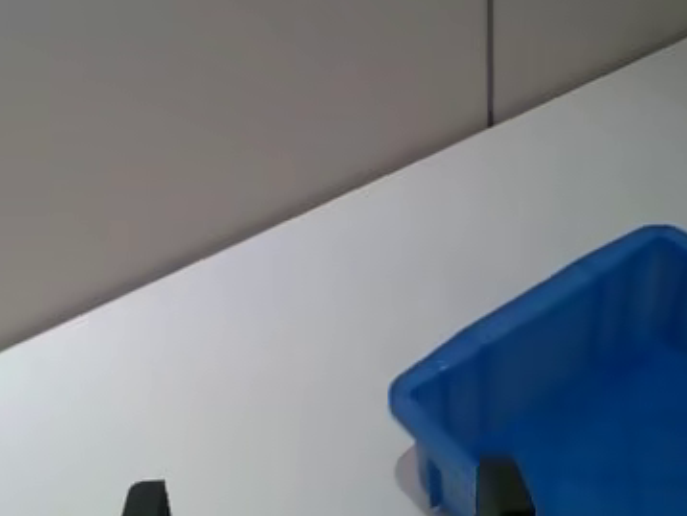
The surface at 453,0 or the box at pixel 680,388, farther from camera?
the surface at 453,0
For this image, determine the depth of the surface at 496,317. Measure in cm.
34.9 cm
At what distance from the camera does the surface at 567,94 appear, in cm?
62.8 cm
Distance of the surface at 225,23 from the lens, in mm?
438 mm
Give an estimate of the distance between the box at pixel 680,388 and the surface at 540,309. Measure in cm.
9.9 cm
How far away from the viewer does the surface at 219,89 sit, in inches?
18.0 in
